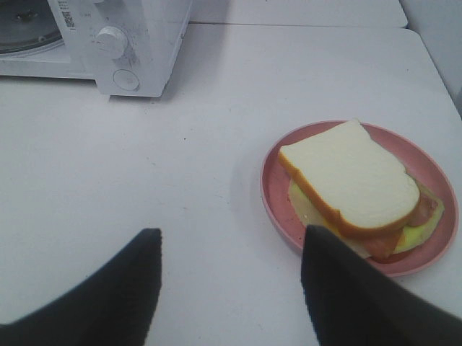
* **the soft white-bread sandwich at (350, 188) lateral displacement:** Right: 12 cm.
* **the round pink plate at (279, 161) from gripper fingertips:** 30 cm.
* **fingertip plane to the soft white-bread sandwich at (350, 188):** 22 cm.
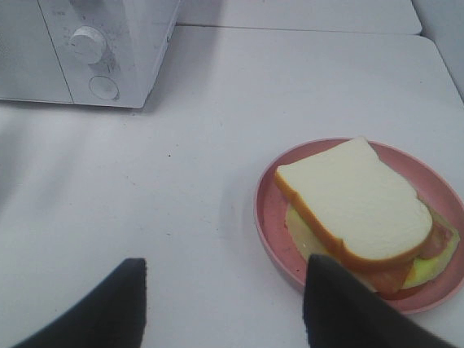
* **the sandwich at (354, 208) lateral displacement:** Right: 12 cm.
* **the microwave at (111, 41) from gripper fingertips:** 41 cm.
* **fingertip plane to the sandwich at (354, 208):** 23 cm.
